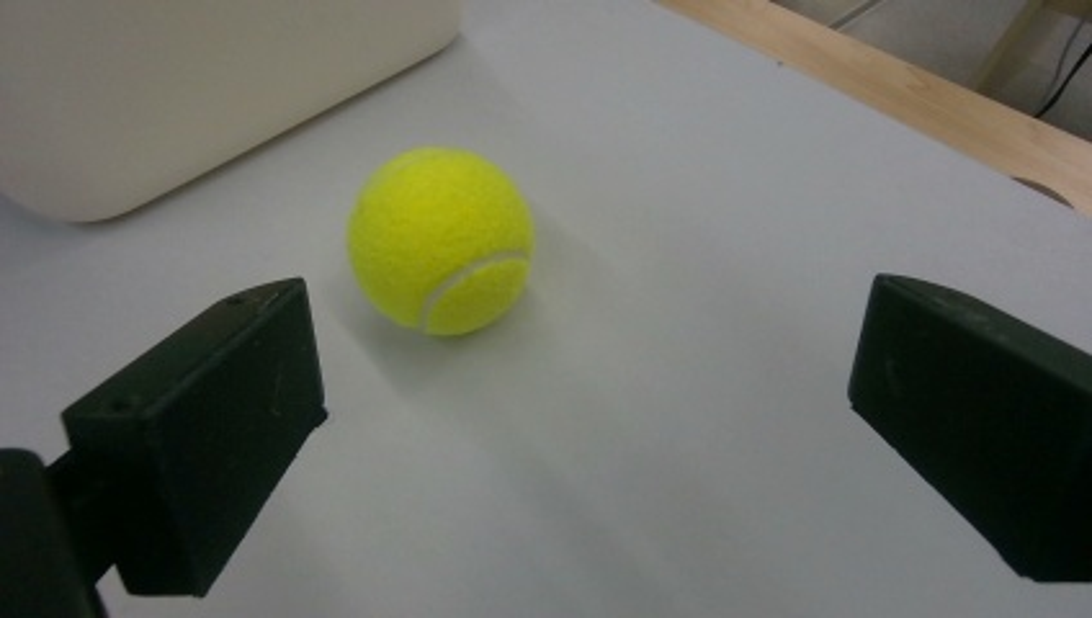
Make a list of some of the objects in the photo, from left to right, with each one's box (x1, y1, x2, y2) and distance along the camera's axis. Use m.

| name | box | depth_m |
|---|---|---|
| white plastic bin | [0, 0, 461, 221] | 0.214 |
| yellow tennis ball | [348, 147, 536, 335] | 0.174 |

